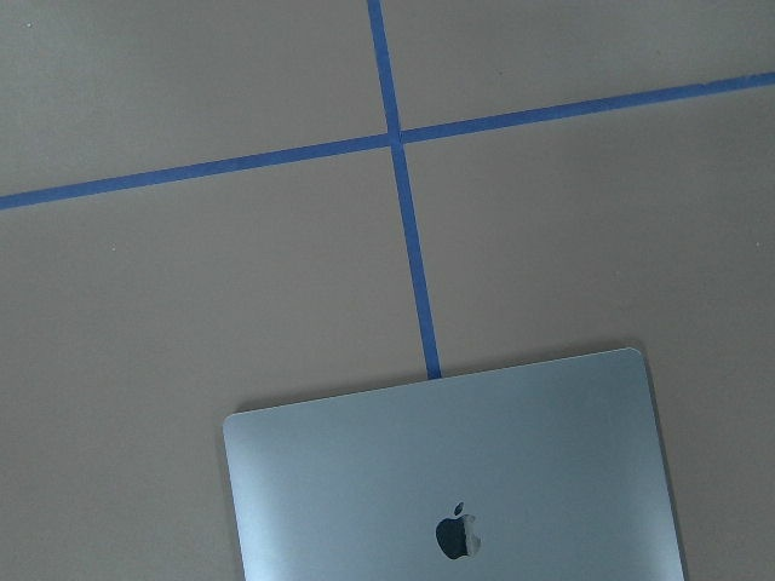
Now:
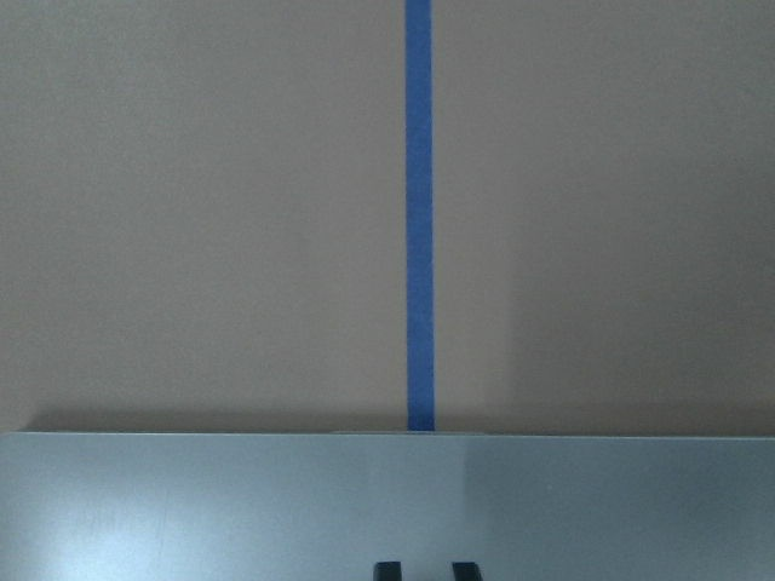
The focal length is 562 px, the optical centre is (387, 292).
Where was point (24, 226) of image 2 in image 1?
[212, 311]
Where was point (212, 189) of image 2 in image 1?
[309, 276]
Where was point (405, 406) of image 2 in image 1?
[425, 368]
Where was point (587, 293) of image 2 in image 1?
[505, 297]
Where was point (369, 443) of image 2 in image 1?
[412, 389]
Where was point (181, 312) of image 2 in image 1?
[303, 341]
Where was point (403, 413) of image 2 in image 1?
[425, 372]
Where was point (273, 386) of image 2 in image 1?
[357, 370]
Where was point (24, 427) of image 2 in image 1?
[236, 411]
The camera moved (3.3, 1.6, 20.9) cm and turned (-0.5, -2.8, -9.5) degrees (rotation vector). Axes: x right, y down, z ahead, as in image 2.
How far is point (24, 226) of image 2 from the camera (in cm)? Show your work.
Same point in image 1: (212, 311)
Lens distortion: small
Corrected for the turn = (212, 311) rotated by (0.5, 2.8, 9.5) degrees = (241, 279)
Disparity in x = 241 - 24 = 217 px
Pixels from centre = 241 - 387 = -146 px
Depth = (focal length * move right - pixels from centre * move ahead) / disparity = (562 * 3.3 - (-146) * 20.9) / 217 = (1854.6 - (-3051.4)) / 217 = 4906 / 217 = 22.6 cm
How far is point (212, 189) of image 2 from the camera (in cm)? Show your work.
Same point in image 1: (309, 276)
Lens distortion: small
Corrected for the turn = (309, 276) rotated by (0.5, 2.8, 9.5) degrees = (341, 261)
Disparity in x = 341 - 212 = 129 px
Pixels from centre = 341 - 387 = -46 px
Depth = (focal length * move right - pixels from centre * move ahead) / disparity = (562 * 3.3 - (-46) * 20.9) / 129 = (1854.6 - (-961.4)) / 129 = 2816 / 129 = 21.8 cm
